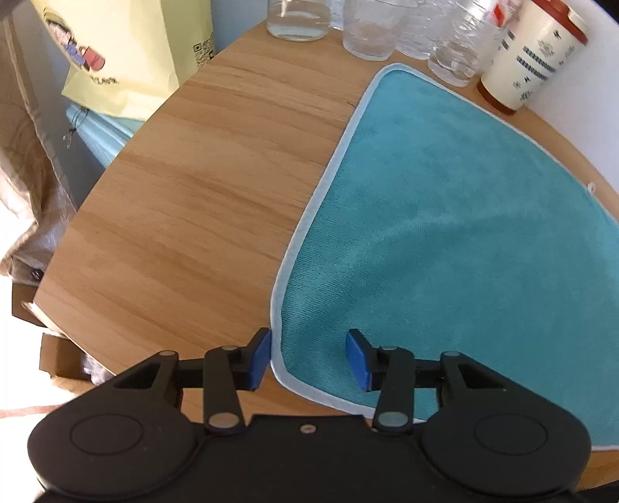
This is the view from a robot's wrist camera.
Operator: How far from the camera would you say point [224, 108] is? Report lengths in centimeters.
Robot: Around 21.8 cm
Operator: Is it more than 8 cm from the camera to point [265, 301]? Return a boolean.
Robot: True
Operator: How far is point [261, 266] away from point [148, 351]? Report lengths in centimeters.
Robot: Around 9.3 cm
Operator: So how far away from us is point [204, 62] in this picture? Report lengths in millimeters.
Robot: Around 259 mm
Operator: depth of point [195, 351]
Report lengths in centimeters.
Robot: Around 16.2 cm
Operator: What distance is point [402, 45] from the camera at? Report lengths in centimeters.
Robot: Around 27.0 cm
